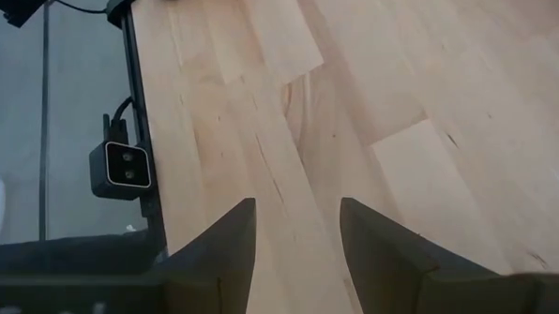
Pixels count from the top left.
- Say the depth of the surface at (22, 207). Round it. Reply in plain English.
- Looking through the camera, the surface at (22, 207) is about 81 in away.
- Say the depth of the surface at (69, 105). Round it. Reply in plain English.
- Looking through the camera, the surface at (69, 105) is about 80 in away.
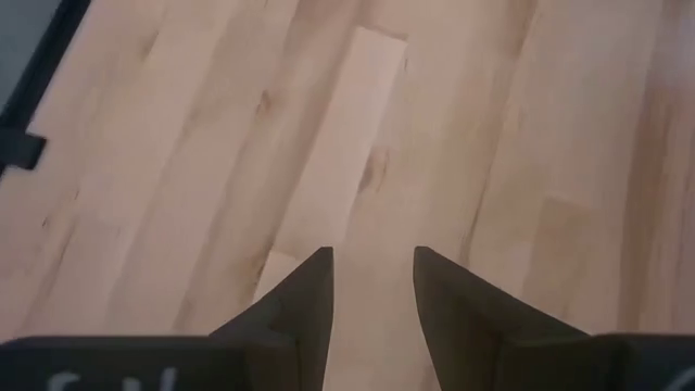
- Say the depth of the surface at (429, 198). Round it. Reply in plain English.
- Looking through the camera, the surface at (429, 198) is about 10 in away.
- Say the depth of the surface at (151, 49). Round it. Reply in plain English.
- Looking through the camera, the surface at (151, 49) is about 11 in away.
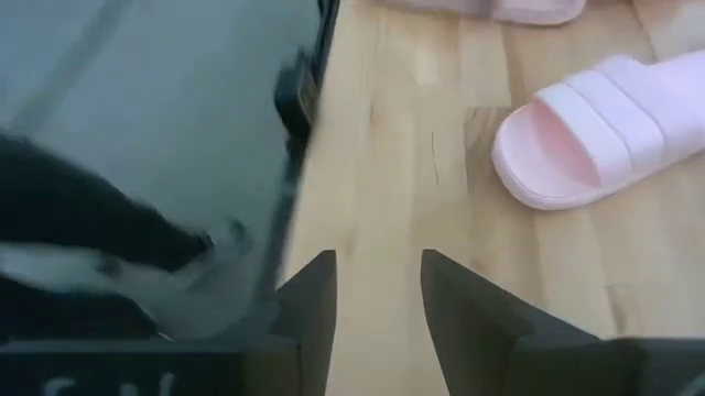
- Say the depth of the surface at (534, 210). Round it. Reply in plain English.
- Looking through the camera, the surface at (534, 210) is about 11 in away.
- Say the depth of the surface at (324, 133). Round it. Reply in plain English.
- Looking through the camera, the surface at (324, 133) is about 14 in away.
